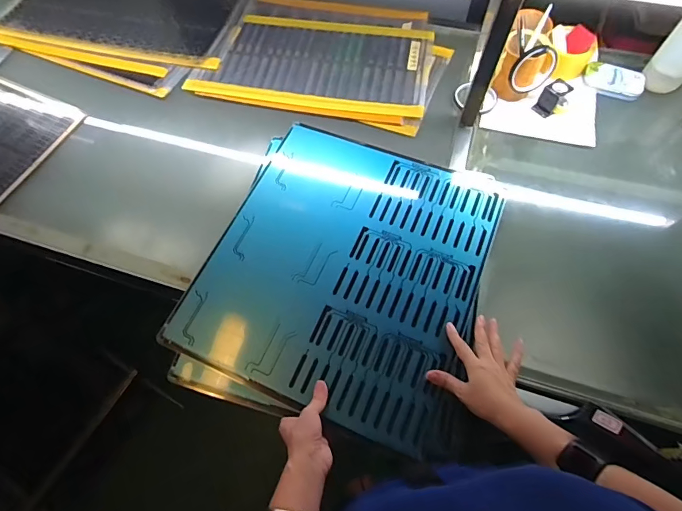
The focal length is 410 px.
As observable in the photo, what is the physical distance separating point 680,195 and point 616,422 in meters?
0.55

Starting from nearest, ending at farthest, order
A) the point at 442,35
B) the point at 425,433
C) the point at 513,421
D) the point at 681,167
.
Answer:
1. the point at 513,421
2. the point at 425,433
3. the point at 681,167
4. the point at 442,35

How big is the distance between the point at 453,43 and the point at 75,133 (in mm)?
880

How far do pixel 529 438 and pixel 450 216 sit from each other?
38.1 centimetres

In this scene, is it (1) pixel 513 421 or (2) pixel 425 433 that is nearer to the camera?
(1) pixel 513 421

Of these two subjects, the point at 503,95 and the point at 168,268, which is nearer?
the point at 168,268

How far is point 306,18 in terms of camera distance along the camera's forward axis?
1000mm

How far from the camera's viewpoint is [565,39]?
883 millimetres

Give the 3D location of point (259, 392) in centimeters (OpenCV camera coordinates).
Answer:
(-12.3, 20.5, 60.1)

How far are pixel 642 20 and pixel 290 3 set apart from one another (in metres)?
1.26

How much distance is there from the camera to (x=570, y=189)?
0.77 metres

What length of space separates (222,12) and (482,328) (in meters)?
0.99

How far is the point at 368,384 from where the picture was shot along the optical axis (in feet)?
1.99

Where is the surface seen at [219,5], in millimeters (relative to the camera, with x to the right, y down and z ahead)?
(-321, -657, 1057)

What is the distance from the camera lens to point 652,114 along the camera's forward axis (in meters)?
0.95

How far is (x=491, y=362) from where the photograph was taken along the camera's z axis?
588 mm

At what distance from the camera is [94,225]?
745 mm

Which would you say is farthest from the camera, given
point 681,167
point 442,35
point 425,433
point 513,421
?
point 442,35

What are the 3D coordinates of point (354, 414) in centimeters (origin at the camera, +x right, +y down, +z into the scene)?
(1.8, 22.9, 58.8)

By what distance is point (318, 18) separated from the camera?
1.00m

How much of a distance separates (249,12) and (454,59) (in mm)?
531

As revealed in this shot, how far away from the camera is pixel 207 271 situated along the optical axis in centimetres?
68.8

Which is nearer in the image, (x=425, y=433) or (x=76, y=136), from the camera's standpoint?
(x=425, y=433)
